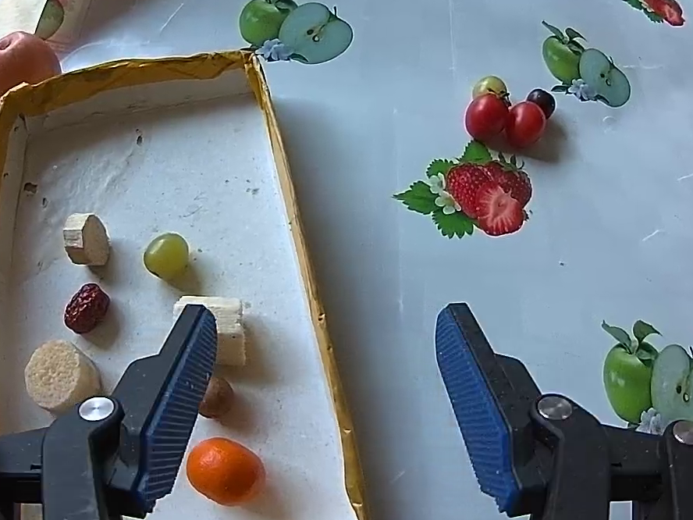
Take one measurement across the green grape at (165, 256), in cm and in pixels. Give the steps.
True span ≈ 2.7 cm
Endpoints: (150, 272), (184, 238)
Span in the image = sqrt((184 - 150)^2 + (272 - 238)^2) = 48 px
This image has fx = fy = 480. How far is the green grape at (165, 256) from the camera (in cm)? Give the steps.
Distance = focal length * true span / span in the image = 480 * 2.7 / 48 = 27.0 cm
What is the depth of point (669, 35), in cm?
40.0
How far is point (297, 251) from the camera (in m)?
0.251
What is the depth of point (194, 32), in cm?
36.6
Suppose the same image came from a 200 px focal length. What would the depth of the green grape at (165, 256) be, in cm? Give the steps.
Distance = focal length * true span / span in the image = 200 * 2.7 / 48 = 11.2 cm
